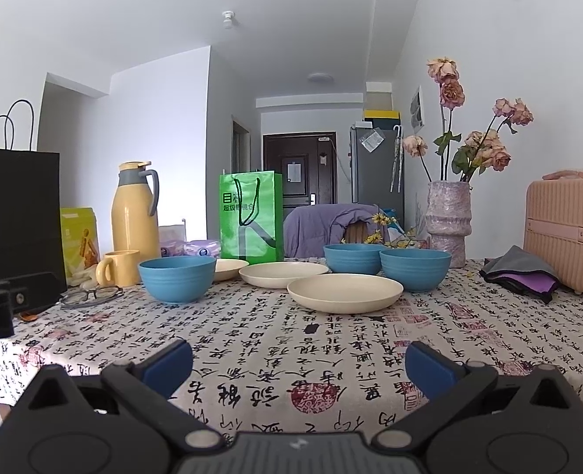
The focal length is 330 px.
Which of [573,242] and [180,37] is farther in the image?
[180,37]

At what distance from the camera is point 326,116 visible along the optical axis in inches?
207.66

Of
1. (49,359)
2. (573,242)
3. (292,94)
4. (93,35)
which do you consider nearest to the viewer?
(49,359)

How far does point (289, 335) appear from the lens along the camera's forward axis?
1.360 ft

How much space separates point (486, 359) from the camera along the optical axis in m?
0.297

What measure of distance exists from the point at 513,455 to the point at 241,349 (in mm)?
360

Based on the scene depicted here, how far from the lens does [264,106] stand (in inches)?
202.07

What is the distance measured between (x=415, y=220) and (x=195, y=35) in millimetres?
2935

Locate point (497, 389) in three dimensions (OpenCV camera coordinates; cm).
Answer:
(5.7, 4.1, 6.9)

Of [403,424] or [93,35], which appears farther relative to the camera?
[93,35]

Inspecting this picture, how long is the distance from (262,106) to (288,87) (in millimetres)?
710

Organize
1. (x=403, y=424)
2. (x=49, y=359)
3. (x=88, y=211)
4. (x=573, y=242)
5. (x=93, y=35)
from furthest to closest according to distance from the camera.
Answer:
1. (x=93, y=35)
2. (x=88, y=211)
3. (x=573, y=242)
4. (x=49, y=359)
5. (x=403, y=424)

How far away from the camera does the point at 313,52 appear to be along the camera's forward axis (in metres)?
3.446

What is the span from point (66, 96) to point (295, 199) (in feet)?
13.337

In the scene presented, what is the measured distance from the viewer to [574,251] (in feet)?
1.622

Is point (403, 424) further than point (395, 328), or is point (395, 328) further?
point (395, 328)

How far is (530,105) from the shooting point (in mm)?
851

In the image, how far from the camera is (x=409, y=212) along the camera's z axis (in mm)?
3209

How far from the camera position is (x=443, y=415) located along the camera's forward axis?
5.8 centimetres

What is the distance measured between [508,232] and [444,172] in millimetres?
533

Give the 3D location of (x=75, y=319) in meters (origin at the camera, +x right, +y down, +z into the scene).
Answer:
(-0.374, 0.132, 0.459)

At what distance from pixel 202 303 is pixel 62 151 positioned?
4.382 meters

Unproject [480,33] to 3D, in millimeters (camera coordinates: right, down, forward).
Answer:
(870, -990, 1127)
